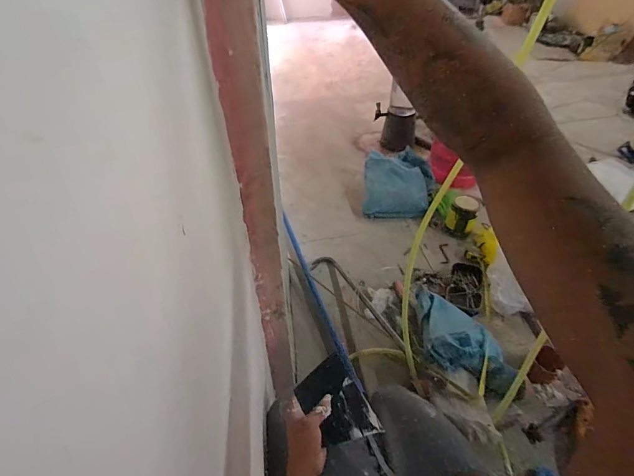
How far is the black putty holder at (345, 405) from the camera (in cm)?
56.9
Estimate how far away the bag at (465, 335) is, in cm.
93.5
